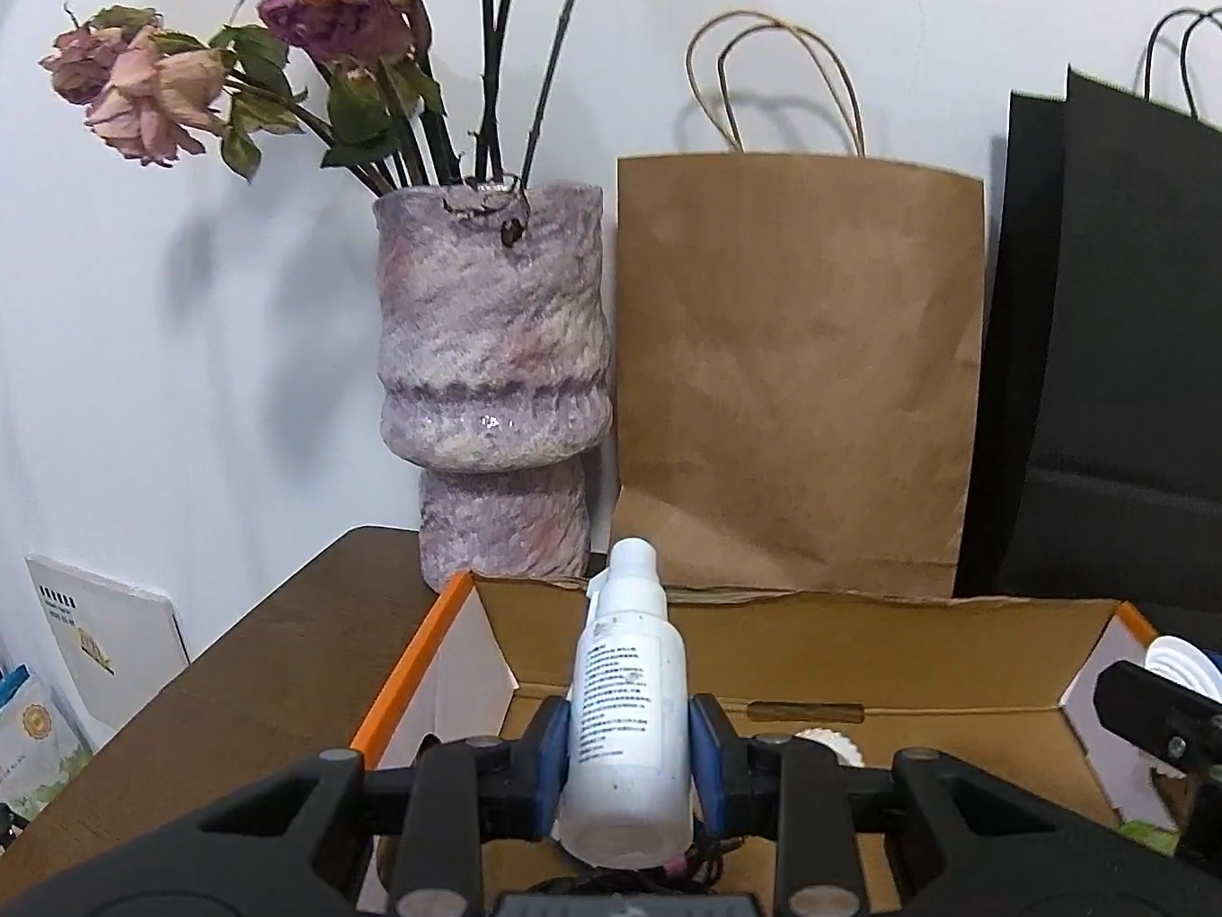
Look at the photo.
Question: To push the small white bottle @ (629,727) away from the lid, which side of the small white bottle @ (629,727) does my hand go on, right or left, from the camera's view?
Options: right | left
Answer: right

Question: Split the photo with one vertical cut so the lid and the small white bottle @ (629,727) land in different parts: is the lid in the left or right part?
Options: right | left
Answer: right

